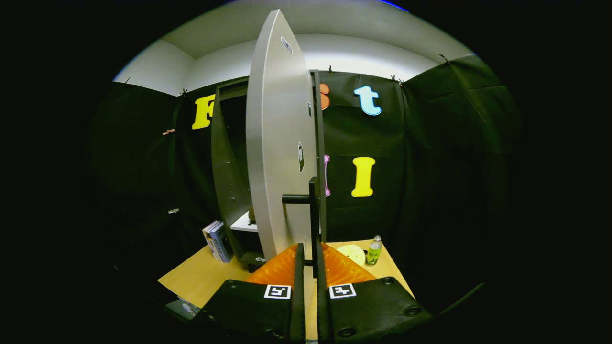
Less than 30 cm between the lens and the dark cabinet located at <230, 157>? True or false?
False.

What's the depth of the white shelf located at <244, 223> in this frame in centimetres? Reply in plain English.
It's about 53.1 cm away.

Taking the green bottle located at <373, 251> as the closer one, how much farther is the point at <429, 155> in centimetres? Reply in plain English.
Estimated 18.0 cm.

the camera and the point at <376, 155> more than 70 cm apart? True or false?
True.

